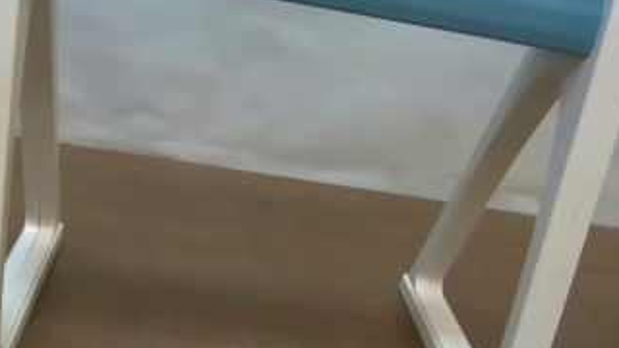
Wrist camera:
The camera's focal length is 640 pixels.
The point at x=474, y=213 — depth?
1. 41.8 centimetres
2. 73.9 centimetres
1.
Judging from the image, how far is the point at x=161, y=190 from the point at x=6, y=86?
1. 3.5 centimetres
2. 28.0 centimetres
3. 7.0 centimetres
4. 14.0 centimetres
2.
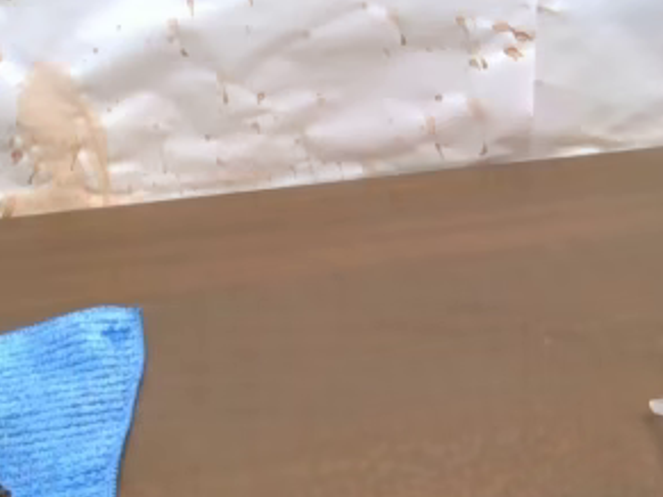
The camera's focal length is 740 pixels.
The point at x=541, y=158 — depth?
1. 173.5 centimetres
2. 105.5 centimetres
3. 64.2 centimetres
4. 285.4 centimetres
3.
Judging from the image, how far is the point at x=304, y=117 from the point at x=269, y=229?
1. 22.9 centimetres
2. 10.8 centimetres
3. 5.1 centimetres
2.
